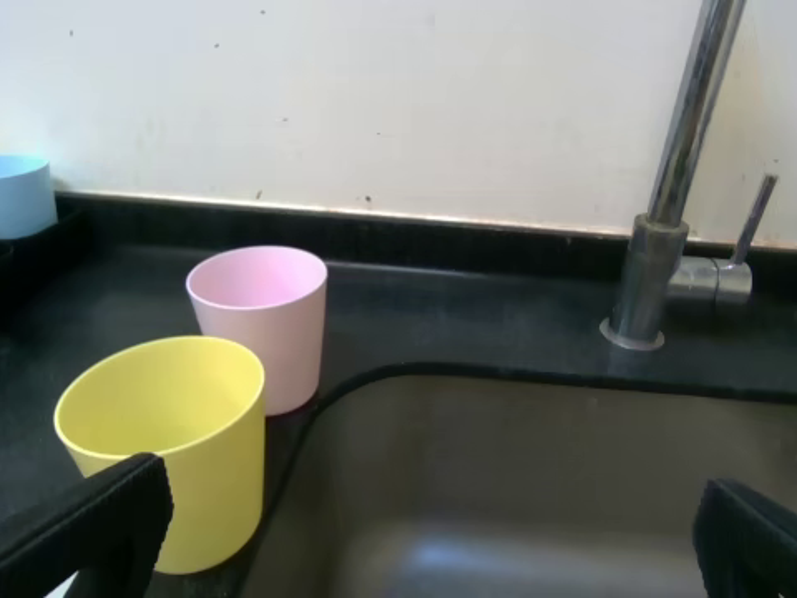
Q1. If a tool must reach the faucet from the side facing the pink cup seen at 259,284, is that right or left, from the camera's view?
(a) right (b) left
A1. b

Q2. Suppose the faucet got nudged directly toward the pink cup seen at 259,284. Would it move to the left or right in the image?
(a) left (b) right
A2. a

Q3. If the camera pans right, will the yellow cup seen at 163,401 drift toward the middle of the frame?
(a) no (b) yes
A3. a

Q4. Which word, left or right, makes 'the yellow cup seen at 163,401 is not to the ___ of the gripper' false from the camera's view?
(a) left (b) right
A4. a

